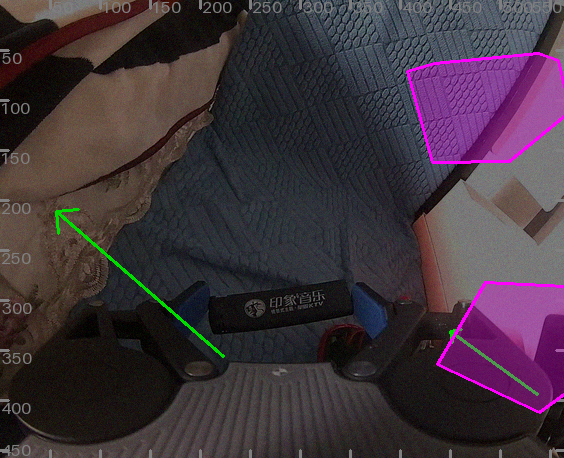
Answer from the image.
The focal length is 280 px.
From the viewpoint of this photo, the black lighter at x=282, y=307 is 13.0 cm away.
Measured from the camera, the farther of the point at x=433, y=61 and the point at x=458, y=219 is the point at x=458, y=219.
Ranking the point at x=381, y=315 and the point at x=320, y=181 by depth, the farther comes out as the point at x=320, y=181.
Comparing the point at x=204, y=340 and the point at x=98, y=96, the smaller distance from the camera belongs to the point at x=98, y=96.
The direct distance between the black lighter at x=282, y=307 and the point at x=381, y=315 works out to 4.8 cm.
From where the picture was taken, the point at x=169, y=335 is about 7.4 cm away.
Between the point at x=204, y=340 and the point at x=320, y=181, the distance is 27.3 cm.
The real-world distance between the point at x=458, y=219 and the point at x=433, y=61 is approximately 21.9 cm.
